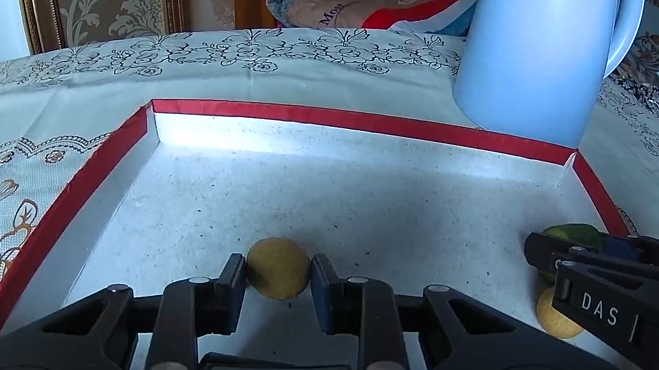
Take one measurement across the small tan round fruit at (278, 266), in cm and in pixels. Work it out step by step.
Actual size ≈ 2.6 cm
Opposite edges: (278, 237), (278, 299)
Apparent size = 299 - 237 = 62 px
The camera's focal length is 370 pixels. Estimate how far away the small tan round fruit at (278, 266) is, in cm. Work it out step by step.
Depth = focal length · actual size / apparent size = 370 · 2.6 / 62 = 15.5 cm
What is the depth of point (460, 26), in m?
1.181
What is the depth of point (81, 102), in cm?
31.4
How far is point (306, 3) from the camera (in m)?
0.926
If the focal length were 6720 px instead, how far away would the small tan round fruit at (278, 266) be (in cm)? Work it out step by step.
Depth = focal length · actual size / apparent size = 6720 · 2.6 / 62 = 281.8 cm
